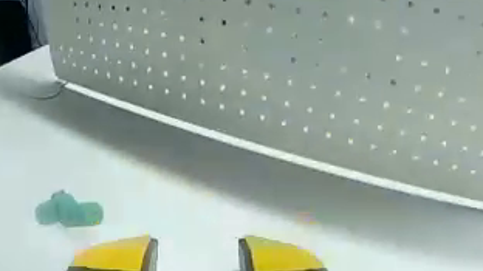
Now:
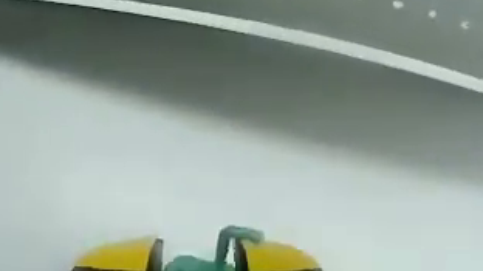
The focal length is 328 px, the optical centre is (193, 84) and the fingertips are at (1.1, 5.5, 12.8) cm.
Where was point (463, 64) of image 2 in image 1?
[421, 178]
